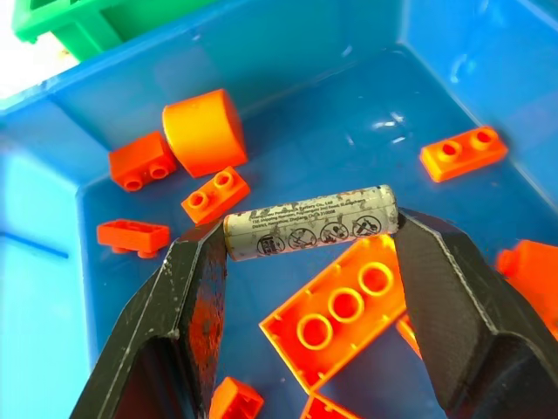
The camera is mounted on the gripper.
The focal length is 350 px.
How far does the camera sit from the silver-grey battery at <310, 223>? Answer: 9.5 cm
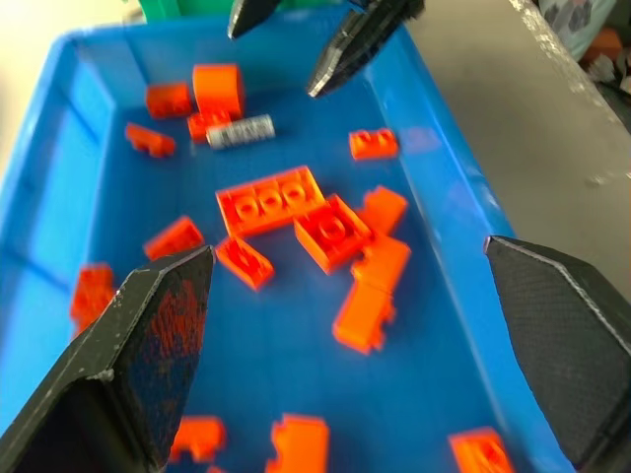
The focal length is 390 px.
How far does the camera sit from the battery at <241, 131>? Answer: 26.7 cm
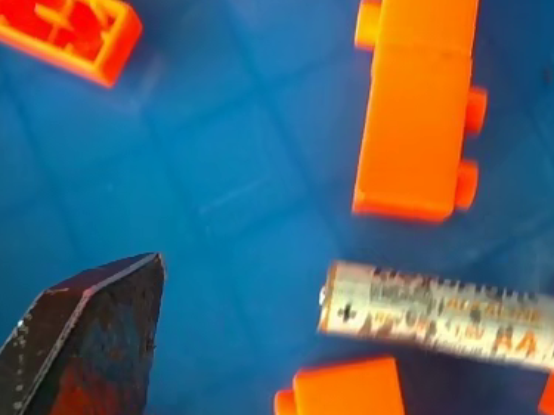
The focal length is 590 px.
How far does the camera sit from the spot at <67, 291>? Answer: 7.6 cm
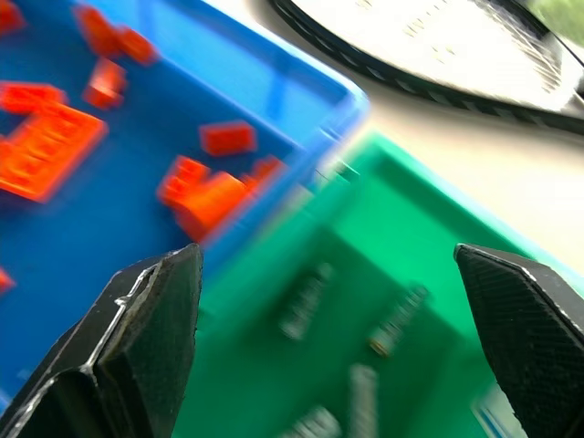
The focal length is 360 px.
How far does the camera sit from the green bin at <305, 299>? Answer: 20.1 cm
